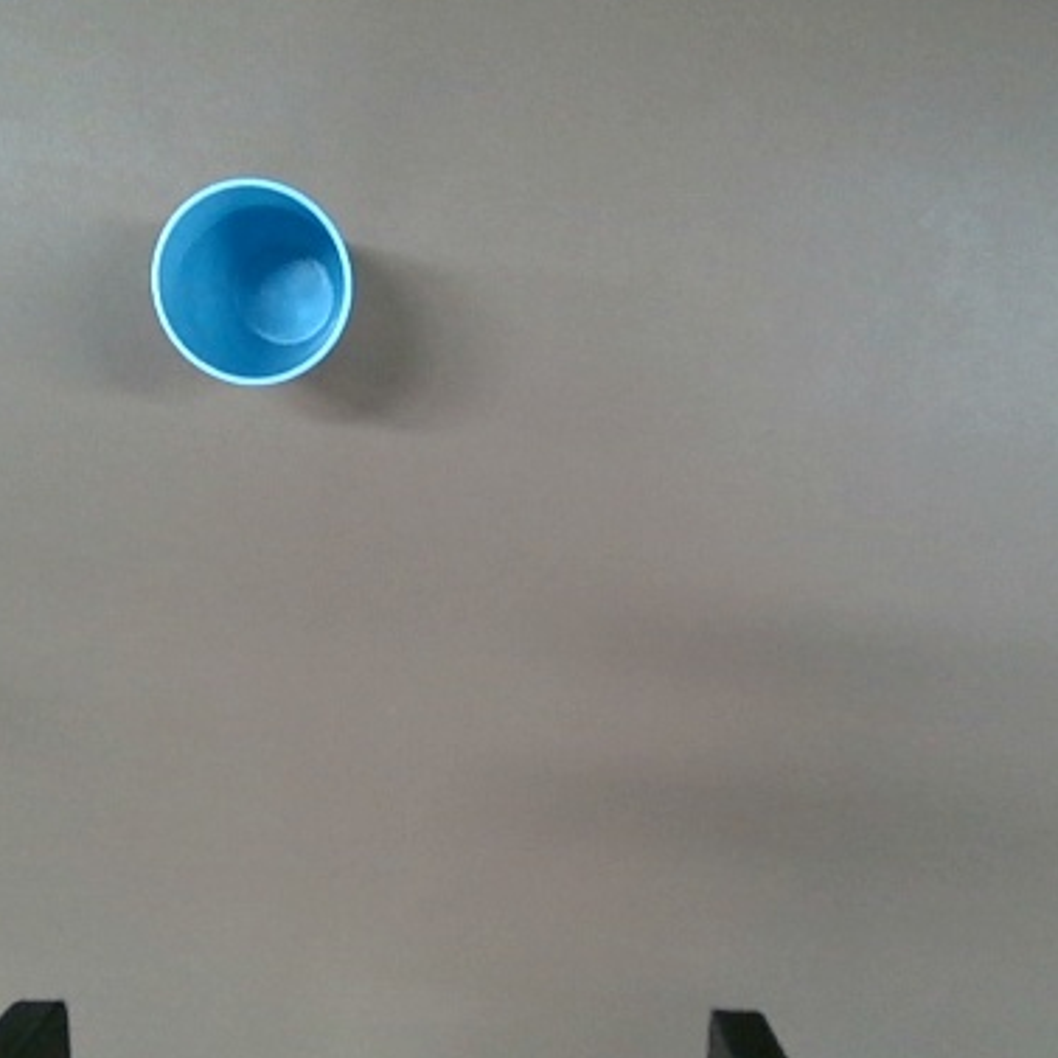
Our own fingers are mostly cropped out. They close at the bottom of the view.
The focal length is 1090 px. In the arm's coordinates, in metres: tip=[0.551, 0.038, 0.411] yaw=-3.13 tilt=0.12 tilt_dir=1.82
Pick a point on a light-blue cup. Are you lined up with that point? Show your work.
Light-blue cup: pixel (248, 265)
Going straight down, the gripper lands at: (416, 564)
Error right in the image ≈ -0.076 m
Error up in the image ≈ 0.149 m
Image right, in the arm's axes = (cos(yaw), sin(yaw)) = (cos(-3.13), sin(-3.13)) = (-1.000, -0.012)
Image up, in the arm's axes = (-sin(yaw), cos(yaw)) = (0.012, -1.000)
Move = error right × image right + error up × image up = -0.076 × (-1.000, -0.012) + 0.149 × (0.012, -1.000) = (0.078, -0.148) m
Goal = tip + move = (0.551, 0.038) + (0.078, -0.148) = (0.629, -0.110) m
Length of the move = √(0.078² + (-0.148)²) = 0.167 m
Lined up (within 0.02 m)? 0.167 ≥ 0.02, so no
